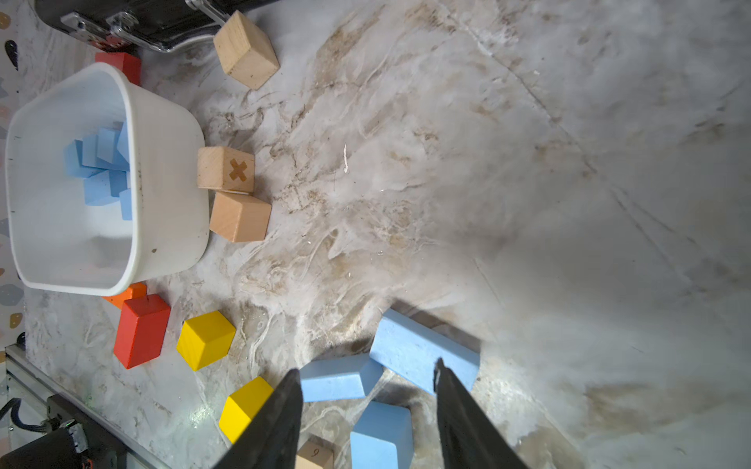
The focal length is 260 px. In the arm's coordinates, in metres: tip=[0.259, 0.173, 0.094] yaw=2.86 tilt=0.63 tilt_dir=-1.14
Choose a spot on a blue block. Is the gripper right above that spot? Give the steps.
Blue block: at (408, 347)
Going straight down, the gripper lands at: (424, 319)
Offset right in the image ~ -0.007 m
Offset up in the image ~ -0.013 m
Image right, in the arm's axes = (cos(yaw), sin(yaw)) = (cos(2.86), sin(2.86)) = (-0.961, 0.278)
Image up, in the arm's axes = (-sin(yaw), cos(yaw)) = (-0.278, -0.961)
Move = offset right * image right + offset up * image up = -0.007 * (-0.961, 0.278) + (-0.013) * (-0.278, -0.961) = (0.010, 0.011) m
Target = tip + move = (0.259, 0.173) + (0.010, 0.011) = (0.269, 0.184) m
Length of the move = sqrt(0.010**2 + 0.011**2) = 0.015 m
Lined up (within 0.02 m)? 0.015 < 0.02, so yes
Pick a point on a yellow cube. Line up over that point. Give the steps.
Yellow cube: at (207, 334)
Going straight down, the gripper lands at: (424, 319)
Offset right in the image ~ -0.175 m
Offset up in the image ~ -0.029 m
Image right, in the arm's axes = (cos(yaw), sin(yaw)) = (cos(2.86), sin(2.86)) = (-0.961, 0.278)
Image up, in the arm's axes = (-sin(yaw), cos(yaw)) = (-0.278, -0.961)
Move = offset right * image right + offset up * image up = -0.175 * (-0.961, 0.278) + (-0.029) * (-0.278, -0.961) = (0.176, -0.021) m
Target = tip + move = (0.259, 0.173) + (0.176, -0.021) = (0.435, 0.152) m
Length of the move = sqrt(0.176**2 + (-0.021)**2) = 0.177 m
Lined up already (within 0.02 m)? 0.177 >= 0.02, so no
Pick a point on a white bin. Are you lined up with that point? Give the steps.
White bin: at (79, 251)
Going straight down, the gripper lands at: (424, 319)
Offset right in the image ~ -0.415 m
Offset up in the image ~ 0.028 m
Image right, in the arm's axes = (cos(yaw), sin(yaw)) = (cos(2.86), sin(2.86)) = (-0.961, 0.278)
Image up, in the arm's axes = (-sin(yaw), cos(yaw)) = (-0.278, -0.961)
Move = offset right * image right + offset up * image up = -0.415 * (-0.961, 0.278) + 0.028 * (-0.278, -0.961) = (0.391, -0.142) m
Target = tip + move = (0.259, 0.173) + (0.391, -0.142) = (0.650, 0.031) m
Length of the move = sqrt(0.391**2 + (-0.142)**2) = 0.416 m
Lined up (within 0.02 m)? 0.416 >= 0.02, so no
